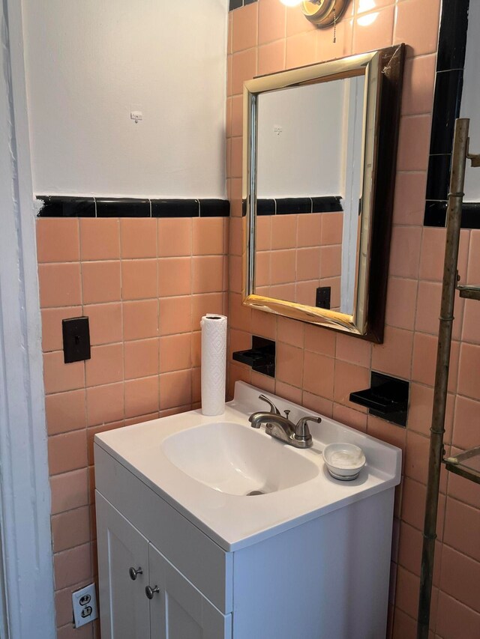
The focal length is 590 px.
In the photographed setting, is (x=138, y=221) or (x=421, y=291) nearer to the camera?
(x=421, y=291)

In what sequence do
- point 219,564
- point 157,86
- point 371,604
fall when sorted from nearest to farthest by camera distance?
point 219,564, point 371,604, point 157,86

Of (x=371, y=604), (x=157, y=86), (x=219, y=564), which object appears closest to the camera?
(x=219, y=564)

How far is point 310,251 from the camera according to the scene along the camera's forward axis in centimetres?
144

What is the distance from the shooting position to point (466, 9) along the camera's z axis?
106 cm

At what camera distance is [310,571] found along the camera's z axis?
117cm

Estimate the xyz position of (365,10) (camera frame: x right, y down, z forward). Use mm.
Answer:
(264, -651, 1235)

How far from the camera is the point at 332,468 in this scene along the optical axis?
1.26 metres

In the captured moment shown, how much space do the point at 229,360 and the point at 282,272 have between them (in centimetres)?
39

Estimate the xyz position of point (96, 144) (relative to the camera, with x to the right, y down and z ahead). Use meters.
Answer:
(-0.36, -0.43, 1.45)

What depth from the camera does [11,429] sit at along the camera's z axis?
4.63 ft

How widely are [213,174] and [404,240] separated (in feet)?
2.18

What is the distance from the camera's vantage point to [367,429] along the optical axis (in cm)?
137

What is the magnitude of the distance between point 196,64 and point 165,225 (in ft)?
1.45

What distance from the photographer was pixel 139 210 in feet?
5.04

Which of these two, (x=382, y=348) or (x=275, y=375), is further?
(x=275, y=375)

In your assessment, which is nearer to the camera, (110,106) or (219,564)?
(219,564)

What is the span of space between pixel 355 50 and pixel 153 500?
107cm

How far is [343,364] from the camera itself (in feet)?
4.60

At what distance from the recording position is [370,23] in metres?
1.23

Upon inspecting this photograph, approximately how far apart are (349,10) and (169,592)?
4.29ft

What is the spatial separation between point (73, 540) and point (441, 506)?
0.95m

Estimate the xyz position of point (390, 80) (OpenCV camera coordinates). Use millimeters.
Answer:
(304, -483, 1186)
